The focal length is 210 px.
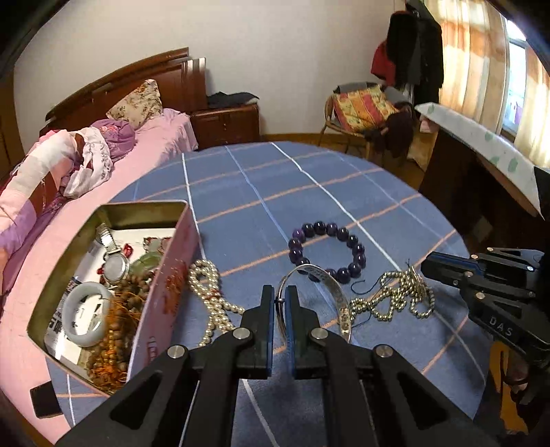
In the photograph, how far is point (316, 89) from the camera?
5.575 ft

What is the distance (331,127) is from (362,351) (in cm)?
140.6

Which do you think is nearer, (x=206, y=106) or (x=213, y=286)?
(x=213, y=286)

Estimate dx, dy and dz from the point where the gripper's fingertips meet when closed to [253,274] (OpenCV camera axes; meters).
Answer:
(-0.023, 0.001, 0.071)

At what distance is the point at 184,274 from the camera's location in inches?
7.46

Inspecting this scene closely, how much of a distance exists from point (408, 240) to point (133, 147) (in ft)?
4.305

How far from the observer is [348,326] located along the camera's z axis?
15.0cm

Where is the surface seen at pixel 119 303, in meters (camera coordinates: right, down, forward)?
(-0.129, 0.054, 0.132)

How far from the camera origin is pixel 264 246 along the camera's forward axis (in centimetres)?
22.7

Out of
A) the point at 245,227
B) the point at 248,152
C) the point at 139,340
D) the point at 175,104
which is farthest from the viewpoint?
the point at 175,104

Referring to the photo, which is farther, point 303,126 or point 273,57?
point 303,126

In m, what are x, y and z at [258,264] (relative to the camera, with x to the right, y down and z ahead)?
(-0.019, 0.027, 0.210)

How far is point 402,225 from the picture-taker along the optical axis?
0.804 ft

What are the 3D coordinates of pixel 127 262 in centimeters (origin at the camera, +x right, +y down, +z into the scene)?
(-15.3, 2.6, 17.7)

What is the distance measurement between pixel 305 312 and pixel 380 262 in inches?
5.89

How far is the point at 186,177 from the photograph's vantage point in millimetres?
319

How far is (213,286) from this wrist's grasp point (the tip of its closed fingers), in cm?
7.5

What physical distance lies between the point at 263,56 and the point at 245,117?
0.705 metres

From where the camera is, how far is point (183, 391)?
52mm

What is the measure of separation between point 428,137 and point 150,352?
2.386 m

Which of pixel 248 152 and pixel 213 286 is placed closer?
pixel 213 286

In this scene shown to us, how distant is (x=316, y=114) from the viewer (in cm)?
189.3

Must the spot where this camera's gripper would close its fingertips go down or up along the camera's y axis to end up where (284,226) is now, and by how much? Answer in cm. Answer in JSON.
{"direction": "up", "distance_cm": 4.7}

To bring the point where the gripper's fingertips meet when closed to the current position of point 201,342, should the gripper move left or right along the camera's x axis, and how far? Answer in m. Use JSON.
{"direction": "left", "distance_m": 0.061}

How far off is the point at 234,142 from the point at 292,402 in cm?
172.1

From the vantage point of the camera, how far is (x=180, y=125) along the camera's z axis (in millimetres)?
1165

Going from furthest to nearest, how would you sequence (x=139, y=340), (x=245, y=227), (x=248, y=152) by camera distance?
(x=248, y=152)
(x=245, y=227)
(x=139, y=340)
